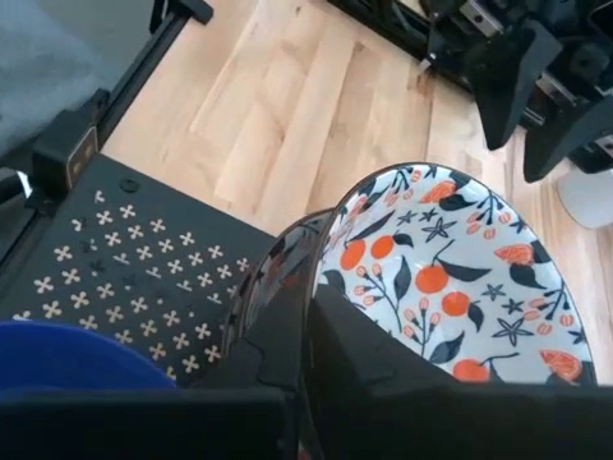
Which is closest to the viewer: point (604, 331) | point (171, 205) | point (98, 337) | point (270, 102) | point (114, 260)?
point (98, 337)

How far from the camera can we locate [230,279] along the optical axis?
204 mm

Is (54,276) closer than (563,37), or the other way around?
(54,276)

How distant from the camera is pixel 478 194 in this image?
0.16 metres

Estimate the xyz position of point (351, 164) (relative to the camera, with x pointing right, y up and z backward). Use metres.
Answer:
(0.050, 0.075, -0.481)

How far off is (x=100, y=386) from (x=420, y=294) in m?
0.13

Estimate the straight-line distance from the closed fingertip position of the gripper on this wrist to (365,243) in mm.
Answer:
58

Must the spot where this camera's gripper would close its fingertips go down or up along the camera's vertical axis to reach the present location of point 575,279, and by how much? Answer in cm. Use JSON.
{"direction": "down", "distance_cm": 4.8}

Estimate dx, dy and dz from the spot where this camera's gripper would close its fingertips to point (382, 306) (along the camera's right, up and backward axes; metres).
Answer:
(0.030, -0.010, -0.056)

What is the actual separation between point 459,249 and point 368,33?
1.717 ft

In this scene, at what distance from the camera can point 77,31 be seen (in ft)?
1.73

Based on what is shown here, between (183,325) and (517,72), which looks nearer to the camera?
(183,325)

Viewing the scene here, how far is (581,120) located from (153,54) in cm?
37.5

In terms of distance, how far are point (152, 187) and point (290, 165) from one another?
244 millimetres

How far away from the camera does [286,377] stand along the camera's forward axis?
61 millimetres

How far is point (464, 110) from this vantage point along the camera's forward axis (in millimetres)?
640

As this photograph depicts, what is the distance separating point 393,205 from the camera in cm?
15.3

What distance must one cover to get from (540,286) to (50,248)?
0.20m

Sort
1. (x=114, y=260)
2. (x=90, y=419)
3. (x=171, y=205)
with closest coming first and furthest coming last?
(x=90, y=419), (x=114, y=260), (x=171, y=205)

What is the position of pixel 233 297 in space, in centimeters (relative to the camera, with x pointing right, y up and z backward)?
(-3.5, -3.1, -19.1)

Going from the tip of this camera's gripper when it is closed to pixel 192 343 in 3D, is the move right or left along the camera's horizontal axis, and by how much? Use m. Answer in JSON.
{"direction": "left", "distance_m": 0.051}

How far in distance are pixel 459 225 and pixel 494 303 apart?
3.5 centimetres

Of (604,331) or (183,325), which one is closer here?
(183,325)

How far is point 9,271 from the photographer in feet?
0.89

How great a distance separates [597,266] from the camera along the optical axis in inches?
24.95

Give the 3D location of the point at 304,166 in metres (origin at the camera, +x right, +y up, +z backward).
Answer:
(-0.004, 0.067, -0.446)

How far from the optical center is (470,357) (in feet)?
0.56
